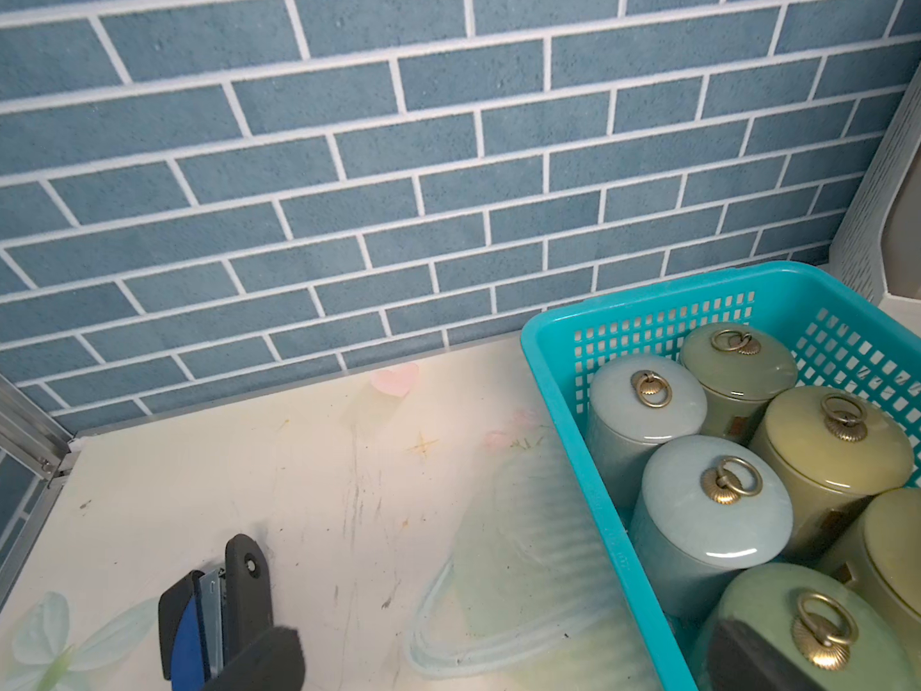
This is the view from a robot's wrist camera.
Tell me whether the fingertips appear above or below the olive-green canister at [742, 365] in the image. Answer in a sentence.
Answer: The fingertips appear below the olive-green canister at [742, 365] in the image.
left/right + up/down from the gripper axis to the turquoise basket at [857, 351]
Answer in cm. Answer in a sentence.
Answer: To line the gripper up with the turquoise basket at [857, 351] in its own frame, it should move 25.9 cm to the right and 3.3 cm down.
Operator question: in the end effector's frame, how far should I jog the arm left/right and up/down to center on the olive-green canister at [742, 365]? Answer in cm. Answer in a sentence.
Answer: It's 17.1 cm to the right and 3.9 cm down.
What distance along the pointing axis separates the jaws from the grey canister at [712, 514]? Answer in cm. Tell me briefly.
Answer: Roughly 11.5 cm.
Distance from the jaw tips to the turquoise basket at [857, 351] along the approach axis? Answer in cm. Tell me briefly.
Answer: About 22.9 cm, forward only.
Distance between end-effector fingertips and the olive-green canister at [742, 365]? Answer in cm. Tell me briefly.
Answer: Looks like 28.1 cm.
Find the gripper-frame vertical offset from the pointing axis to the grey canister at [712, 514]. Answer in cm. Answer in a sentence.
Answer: For the arm to point straight at the grey canister at [712, 514], its up/down shift in the gripper's frame is 7.4 cm down.
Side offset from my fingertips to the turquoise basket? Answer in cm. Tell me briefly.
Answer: 25.9 cm to the right, more or less.
